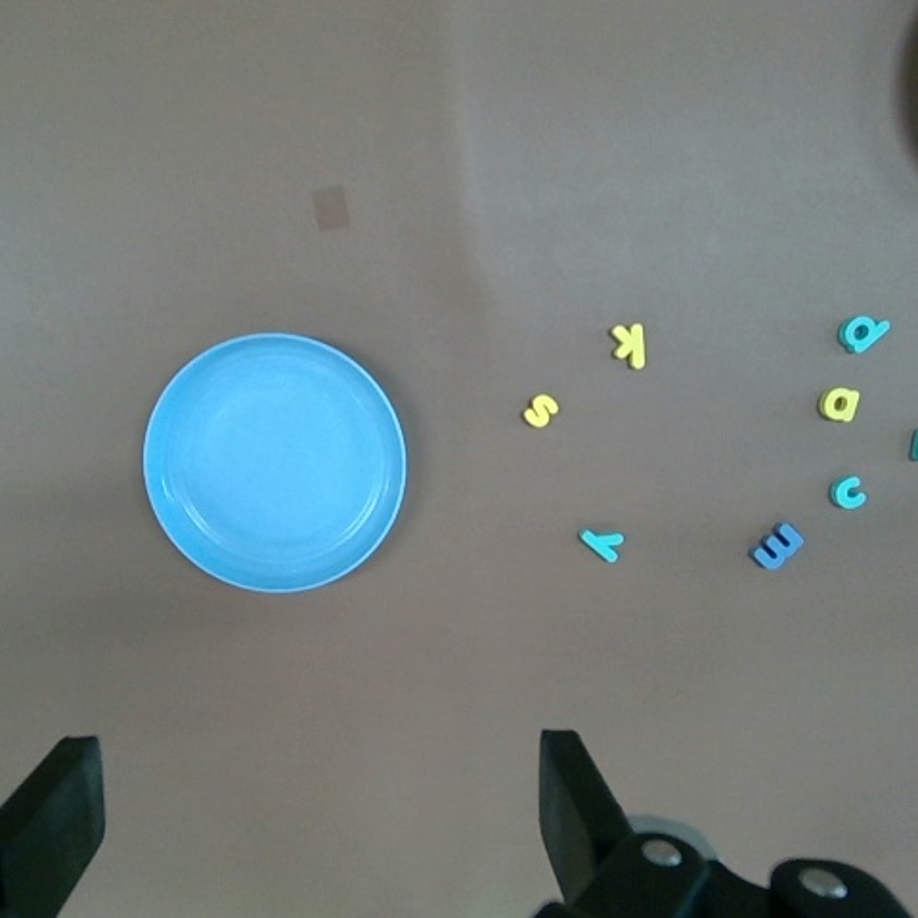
left or right the blue plate near [274, 461] - Left.
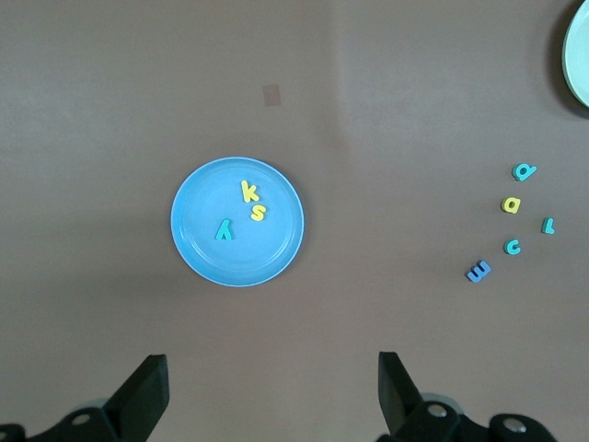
left or right the blue plate near [195, 251] - Left.
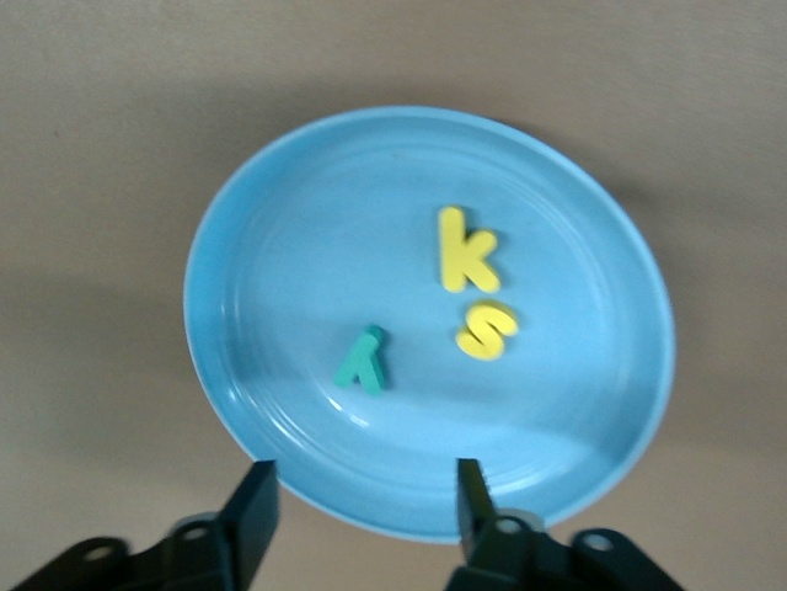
left or right the blue plate near [308, 246] - Left.
